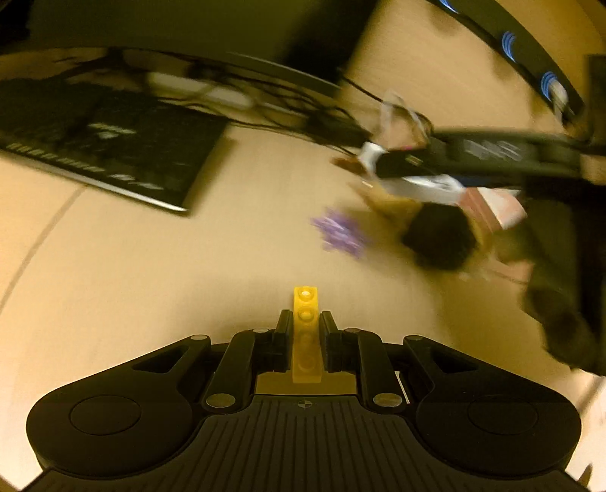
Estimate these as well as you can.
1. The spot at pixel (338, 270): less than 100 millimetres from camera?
No.
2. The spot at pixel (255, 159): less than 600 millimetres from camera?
Yes.
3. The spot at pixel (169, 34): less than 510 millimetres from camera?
Yes.
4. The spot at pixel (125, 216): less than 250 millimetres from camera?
Yes.
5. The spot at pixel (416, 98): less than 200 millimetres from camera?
No.
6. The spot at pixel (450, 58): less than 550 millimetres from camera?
Yes.
